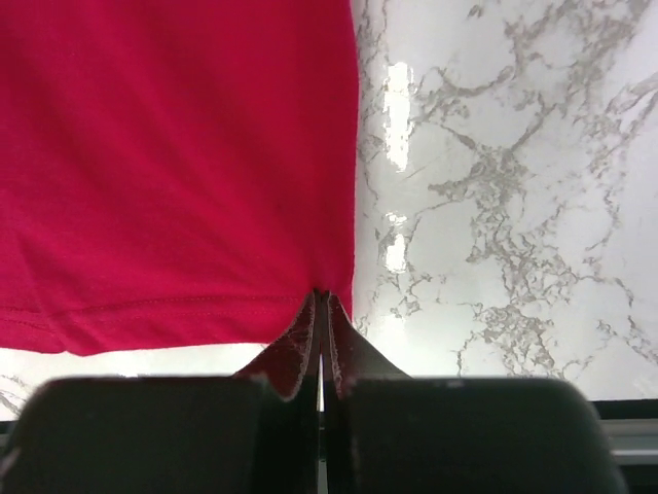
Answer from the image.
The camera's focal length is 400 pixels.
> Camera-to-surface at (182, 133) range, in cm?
approximately 13.4 centimetres
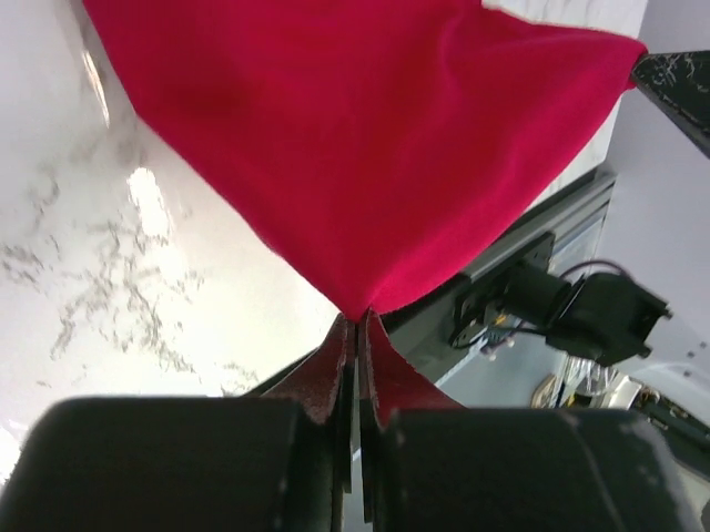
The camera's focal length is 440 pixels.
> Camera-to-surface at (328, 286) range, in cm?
approximately 14.2 centimetres
